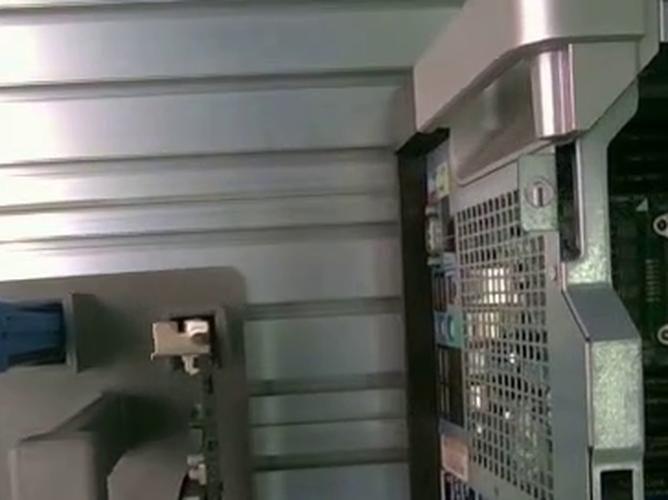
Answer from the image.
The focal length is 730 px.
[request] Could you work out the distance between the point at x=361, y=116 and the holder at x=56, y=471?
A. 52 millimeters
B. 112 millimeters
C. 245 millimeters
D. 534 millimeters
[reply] C
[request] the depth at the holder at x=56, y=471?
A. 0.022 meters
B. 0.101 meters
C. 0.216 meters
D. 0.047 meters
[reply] C
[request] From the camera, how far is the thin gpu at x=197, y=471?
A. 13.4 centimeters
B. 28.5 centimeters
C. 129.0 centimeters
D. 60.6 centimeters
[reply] B
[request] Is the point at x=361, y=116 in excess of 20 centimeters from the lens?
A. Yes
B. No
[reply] A
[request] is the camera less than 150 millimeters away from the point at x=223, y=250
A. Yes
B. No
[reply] B
